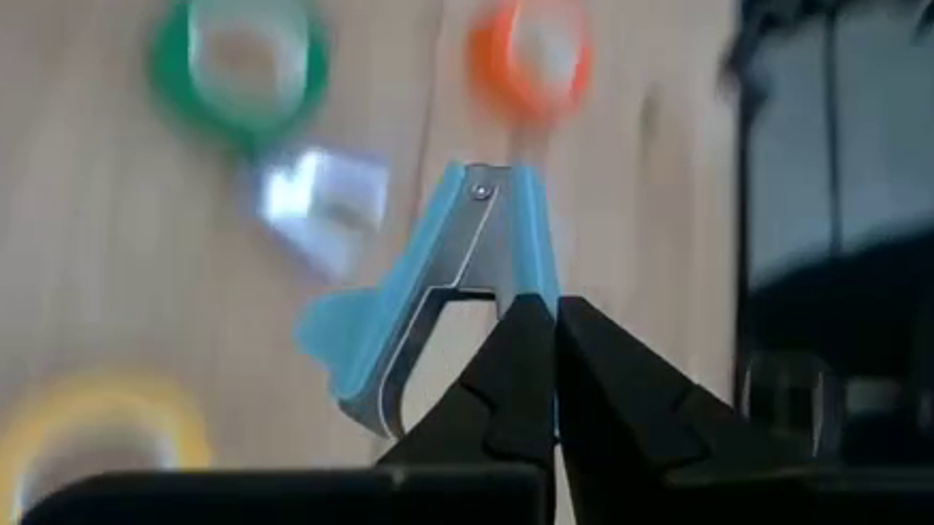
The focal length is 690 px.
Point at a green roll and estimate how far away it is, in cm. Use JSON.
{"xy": [237, 52], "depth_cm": 24.7}
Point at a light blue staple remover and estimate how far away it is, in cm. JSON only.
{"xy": [480, 248], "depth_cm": 13.0}
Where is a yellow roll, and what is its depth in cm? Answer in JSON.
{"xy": [90, 404], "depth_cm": 19.5}
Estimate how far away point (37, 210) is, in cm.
21.7
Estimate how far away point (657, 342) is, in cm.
37.4
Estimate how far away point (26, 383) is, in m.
0.206
